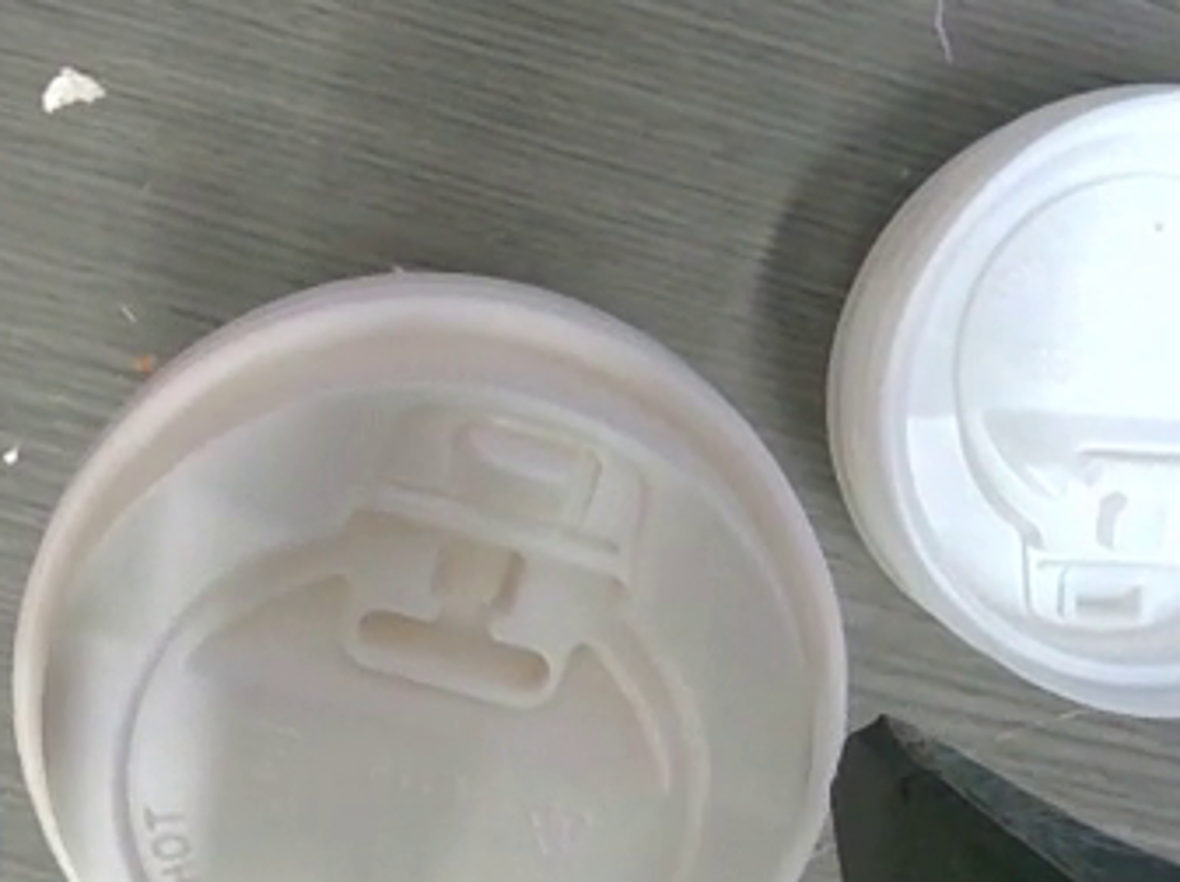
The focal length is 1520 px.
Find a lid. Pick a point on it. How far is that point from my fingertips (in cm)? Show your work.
Where the fingertips would meet: pixel (410, 749), depth: about 14.9 cm
Lid: pixel (1164, 355), depth: about 21.9 cm
Ahead = object depth - fingertip depth = 21.9 - 14.9 = 7.0 cm
Right of the fingertips: about 10.8 cm
Down from the fingertips: about -4.8 cm
Distance = sqrt(ahead^2 + right^2 + down^2) = sqrt(7.0^2 + 10.8^2 + (-4.8)^2) = 13.7 cm
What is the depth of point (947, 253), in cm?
21.5
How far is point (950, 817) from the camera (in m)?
0.117
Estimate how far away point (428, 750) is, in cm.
15.4
